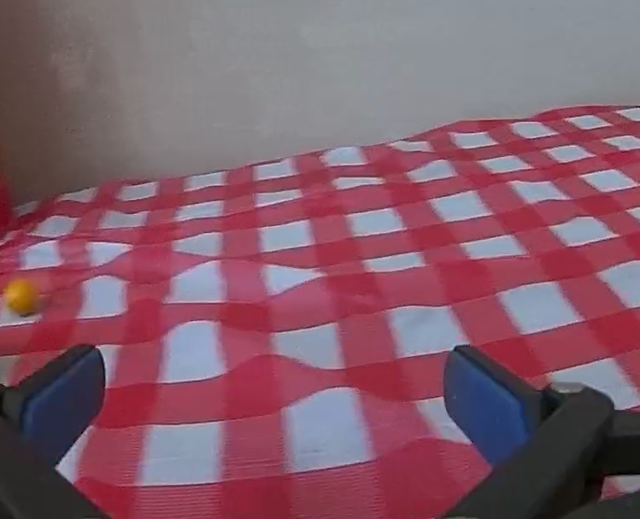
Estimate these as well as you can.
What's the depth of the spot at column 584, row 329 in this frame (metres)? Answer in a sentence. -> Measured from the camera, the spot at column 584, row 329 is 0.268 metres away.
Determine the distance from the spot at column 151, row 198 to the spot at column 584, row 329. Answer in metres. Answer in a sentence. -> The distance from the spot at column 151, row 198 to the spot at column 584, row 329 is 0.336 metres.
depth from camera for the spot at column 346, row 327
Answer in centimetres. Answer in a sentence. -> The camera is separated from the spot at column 346, row 327 by 29.5 centimetres.
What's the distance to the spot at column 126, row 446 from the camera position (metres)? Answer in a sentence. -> In camera coordinates, the spot at column 126, row 446 has a depth of 0.238 metres.
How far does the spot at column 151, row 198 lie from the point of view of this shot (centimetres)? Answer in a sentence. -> Along the camera's viewing axis, the spot at column 151, row 198 is 48.0 centimetres out.
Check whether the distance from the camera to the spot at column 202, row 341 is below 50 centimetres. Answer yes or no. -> yes
